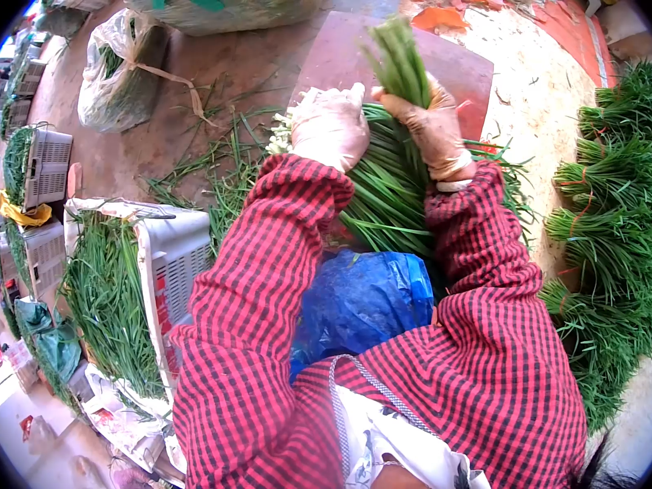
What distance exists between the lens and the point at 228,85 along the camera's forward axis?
26.46 inches

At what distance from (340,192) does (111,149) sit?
1.14m

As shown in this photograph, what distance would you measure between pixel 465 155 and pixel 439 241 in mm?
112

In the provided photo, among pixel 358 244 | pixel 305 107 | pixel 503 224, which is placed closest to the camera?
pixel 503 224

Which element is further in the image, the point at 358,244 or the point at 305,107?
the point at 358,244

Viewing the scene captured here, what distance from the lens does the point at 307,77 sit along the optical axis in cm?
35.5

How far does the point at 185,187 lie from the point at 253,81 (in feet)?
1.40

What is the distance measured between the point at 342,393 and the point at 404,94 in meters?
0.34

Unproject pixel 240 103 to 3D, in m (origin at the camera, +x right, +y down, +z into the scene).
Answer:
(-0.277, -0.452, 0.678)

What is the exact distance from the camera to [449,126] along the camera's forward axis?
0.22m

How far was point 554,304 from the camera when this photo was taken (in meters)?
0.55

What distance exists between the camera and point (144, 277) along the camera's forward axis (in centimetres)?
42.4

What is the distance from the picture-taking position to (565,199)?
551 mm

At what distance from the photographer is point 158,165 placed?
2.502 ft

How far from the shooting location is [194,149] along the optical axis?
2.344 feet

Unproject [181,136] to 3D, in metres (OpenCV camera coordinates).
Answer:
(-0.513, -0.383, 0.716)

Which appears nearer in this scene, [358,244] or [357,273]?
[357,273]

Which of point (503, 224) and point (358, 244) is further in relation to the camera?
point (358, 244)

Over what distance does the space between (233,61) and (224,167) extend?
39.6cm

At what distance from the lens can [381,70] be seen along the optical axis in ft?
0.70

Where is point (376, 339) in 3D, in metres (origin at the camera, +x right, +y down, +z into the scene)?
(0.064, 0.122, 0.301)

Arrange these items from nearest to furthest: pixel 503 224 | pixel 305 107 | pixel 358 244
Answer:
pixel 503 224 < pixel 305 107 < pixel 358 244

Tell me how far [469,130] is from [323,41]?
294 mm
